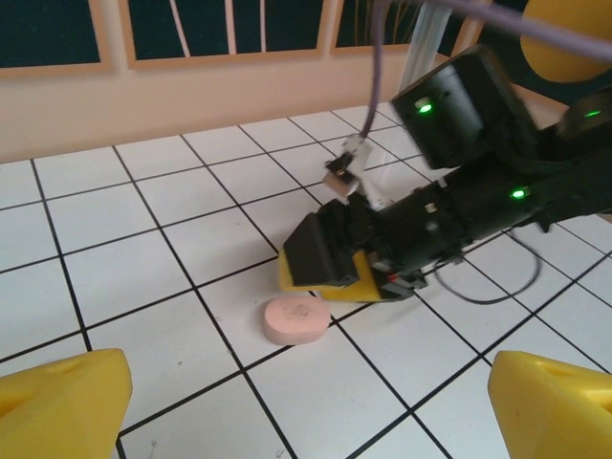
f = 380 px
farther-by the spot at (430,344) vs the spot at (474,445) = 6.6 cm
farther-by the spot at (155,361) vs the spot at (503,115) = 7.7 cm
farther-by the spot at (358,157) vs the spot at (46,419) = 27.3 cm
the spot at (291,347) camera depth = 33.6 cm
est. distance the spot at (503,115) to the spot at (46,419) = 25.7 cm
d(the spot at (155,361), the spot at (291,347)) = 11.4 cm
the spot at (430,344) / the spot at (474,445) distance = 9.0 cm
